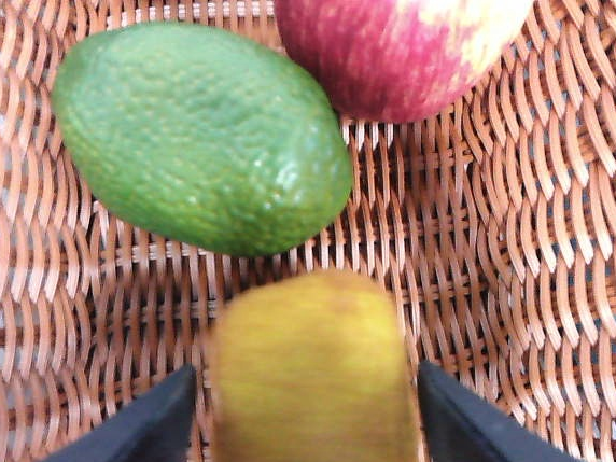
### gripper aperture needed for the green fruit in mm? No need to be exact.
55

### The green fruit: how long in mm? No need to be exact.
82

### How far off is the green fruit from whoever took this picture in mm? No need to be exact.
116

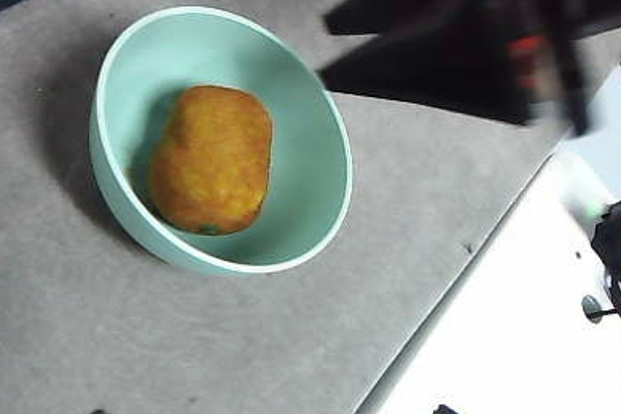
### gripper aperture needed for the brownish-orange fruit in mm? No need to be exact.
51

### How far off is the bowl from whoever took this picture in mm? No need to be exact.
331

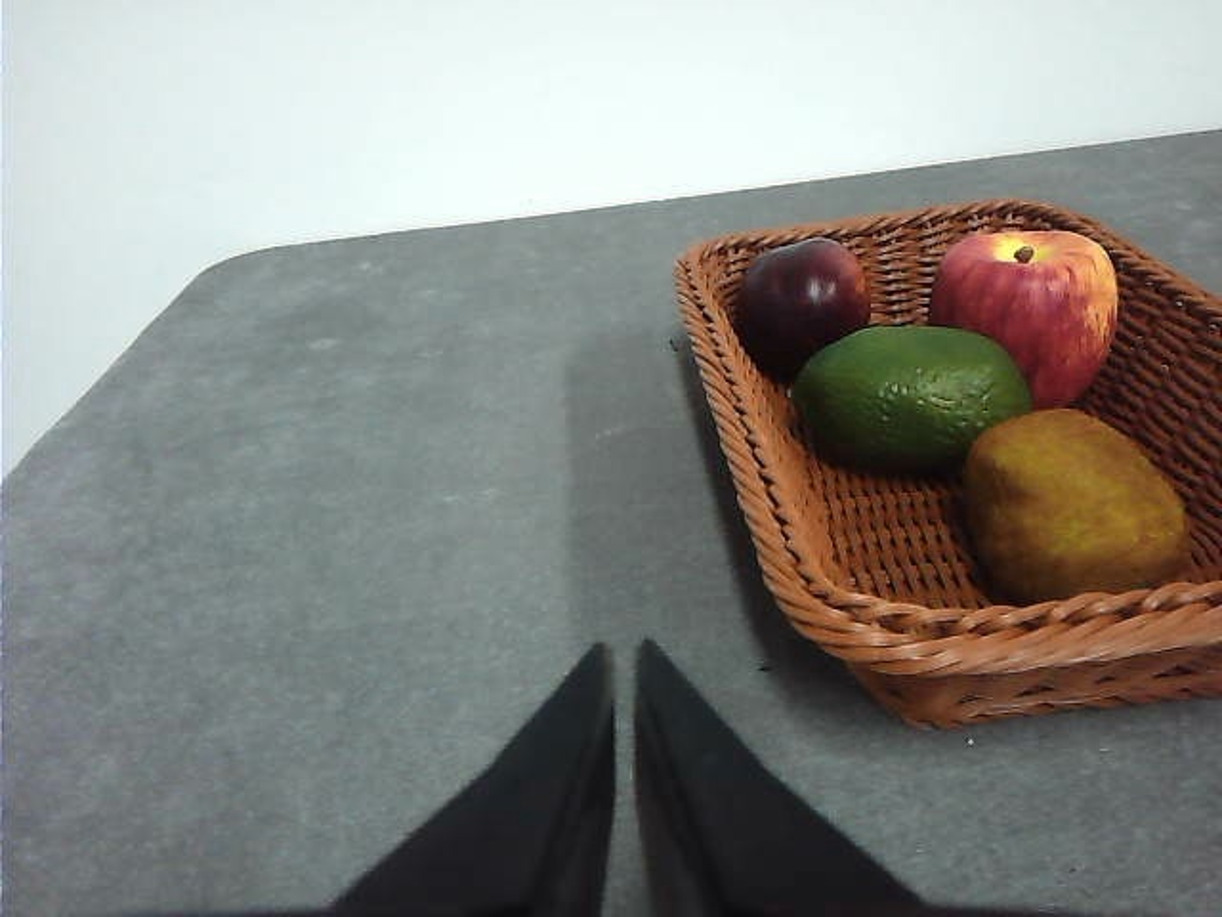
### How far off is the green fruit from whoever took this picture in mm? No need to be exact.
305

